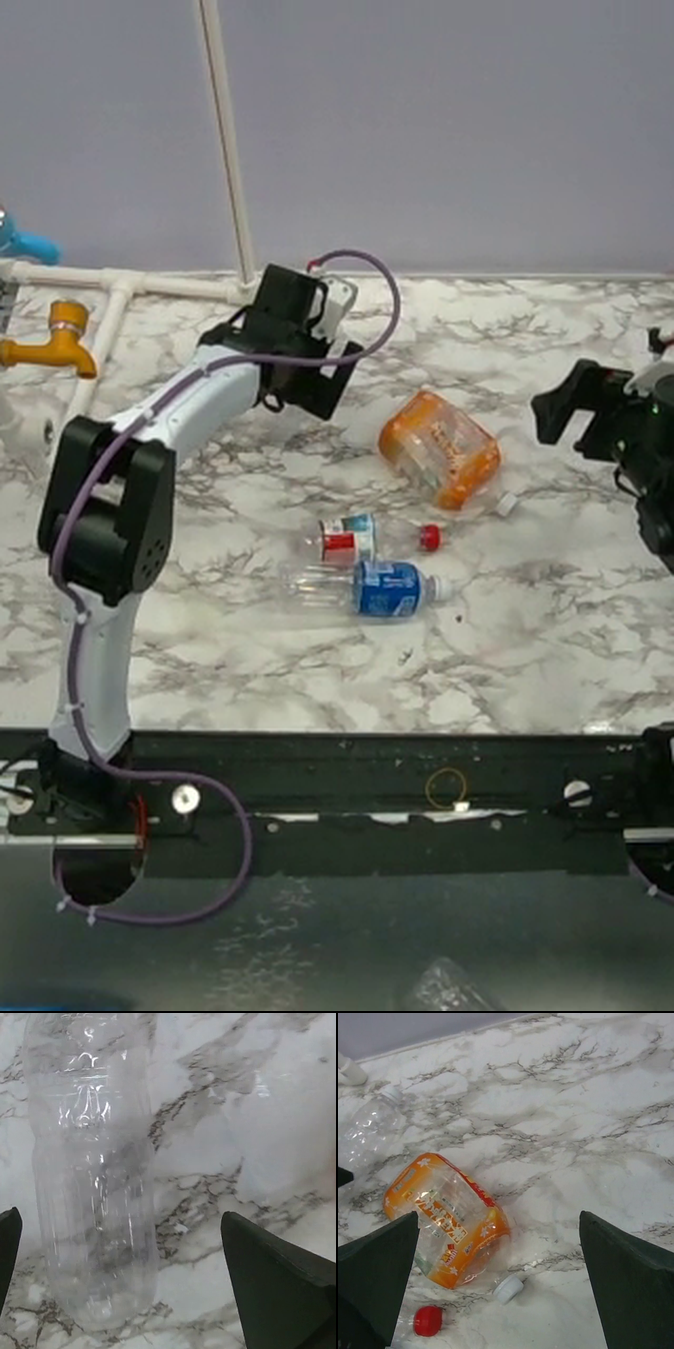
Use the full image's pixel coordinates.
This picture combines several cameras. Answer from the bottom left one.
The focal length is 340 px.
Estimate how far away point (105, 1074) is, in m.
0.210
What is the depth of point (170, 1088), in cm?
20.6
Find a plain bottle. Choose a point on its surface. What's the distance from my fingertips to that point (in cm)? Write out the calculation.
Where the fingertips would meet: at (120, 1219), depth ≈ 14.9 cm
Plain bottle: at (91, 1163), depth ≈ 21.9 cm
Forward = object depth − fingertip depth = 21.9 − 14.9 = 7.0 cm
Right of the fingertips ≈ -2.2 cm
Down from the fingertips ≈ -2.7 cm
Distance = √(forward² + right² + down²) = √(7.0² + (-2.2)² + (-2.7)²) = 7.8 cm
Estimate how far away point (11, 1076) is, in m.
0.217
